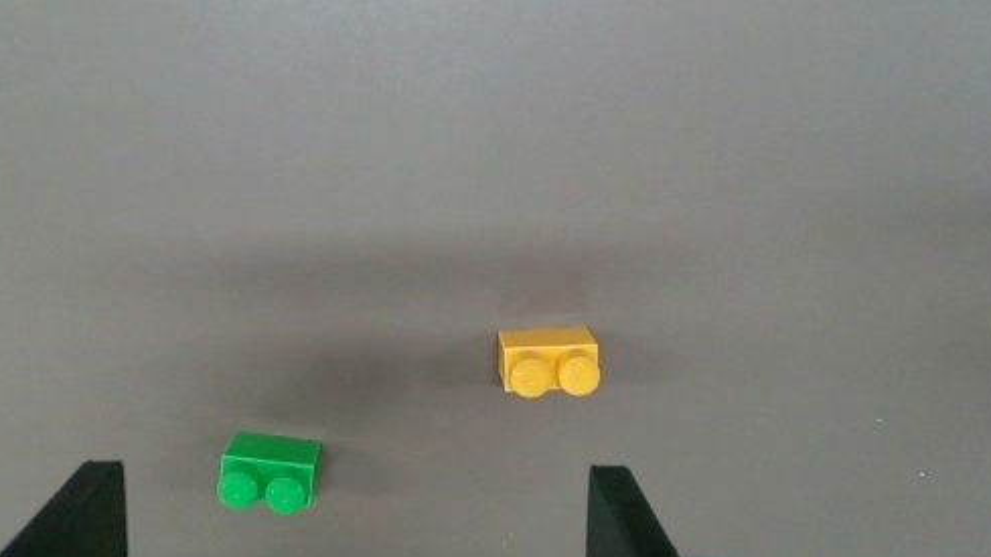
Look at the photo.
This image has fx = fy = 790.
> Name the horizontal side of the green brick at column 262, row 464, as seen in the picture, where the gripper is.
right
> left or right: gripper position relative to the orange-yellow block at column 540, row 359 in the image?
left
